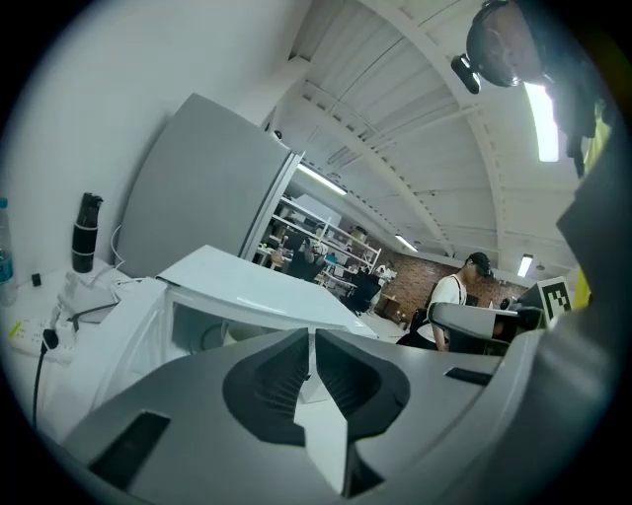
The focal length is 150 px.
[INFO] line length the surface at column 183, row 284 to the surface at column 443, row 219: 395.4 centimeters
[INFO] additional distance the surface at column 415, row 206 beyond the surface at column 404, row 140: 111.2 centimeters
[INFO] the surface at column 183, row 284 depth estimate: 16.5 centimeters
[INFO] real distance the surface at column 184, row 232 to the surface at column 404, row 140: 240.1 centimeters
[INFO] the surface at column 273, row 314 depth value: 23.0 centimeters
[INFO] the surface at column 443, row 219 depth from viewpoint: 265.3 centimeters
